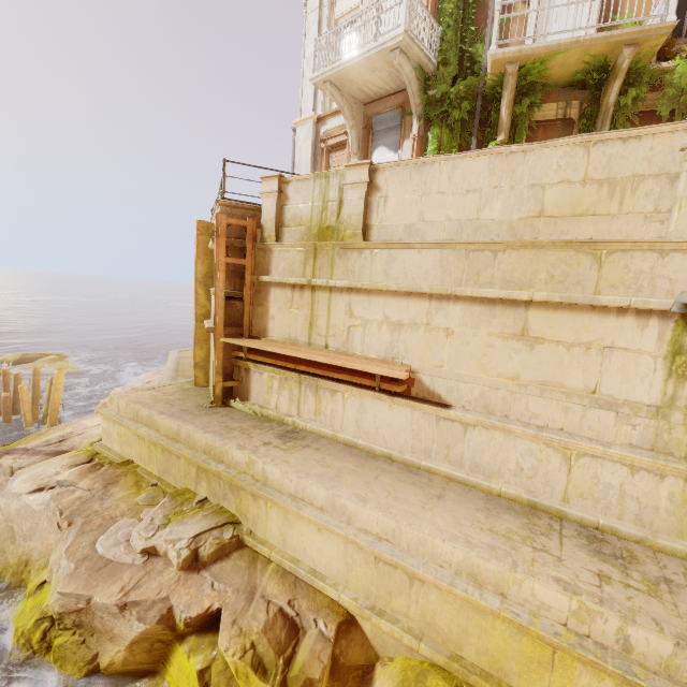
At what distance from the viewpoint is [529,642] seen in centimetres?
396

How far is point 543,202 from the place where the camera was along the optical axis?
213 inches

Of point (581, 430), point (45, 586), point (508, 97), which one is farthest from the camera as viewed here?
point (508, 97)

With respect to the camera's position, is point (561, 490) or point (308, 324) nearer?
point (561, 490)

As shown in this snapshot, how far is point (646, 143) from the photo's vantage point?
15.5ft

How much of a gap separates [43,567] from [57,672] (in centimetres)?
197

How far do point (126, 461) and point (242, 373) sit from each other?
3.41 meters

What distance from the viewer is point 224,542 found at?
241 inches

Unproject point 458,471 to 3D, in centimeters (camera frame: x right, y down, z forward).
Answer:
(202, 225, 602)

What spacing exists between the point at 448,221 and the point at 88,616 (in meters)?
8.66

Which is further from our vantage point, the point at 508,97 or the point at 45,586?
the point at 508,97

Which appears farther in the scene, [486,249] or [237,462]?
[237,462]

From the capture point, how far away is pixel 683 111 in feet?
26.9

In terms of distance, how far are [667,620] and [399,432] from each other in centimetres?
401

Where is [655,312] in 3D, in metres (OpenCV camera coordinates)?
(4.30, -0.42, 4.74)

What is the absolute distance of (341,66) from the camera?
33.3 ft

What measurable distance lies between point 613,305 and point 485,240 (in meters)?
2.07

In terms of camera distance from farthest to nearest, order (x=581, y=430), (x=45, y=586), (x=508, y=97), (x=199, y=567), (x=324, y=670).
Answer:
(x=508, y=97) > (x=45, y=586) > (x=199, y=567) > (x=581, y=430) > (x=324, y=670)

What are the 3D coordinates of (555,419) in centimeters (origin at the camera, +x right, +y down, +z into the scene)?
(334, 119, 541)

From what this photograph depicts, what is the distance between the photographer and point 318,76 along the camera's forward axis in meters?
10.8

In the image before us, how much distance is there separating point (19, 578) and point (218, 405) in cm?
468

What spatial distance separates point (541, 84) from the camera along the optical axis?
8.98 meters

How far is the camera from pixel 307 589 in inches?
216
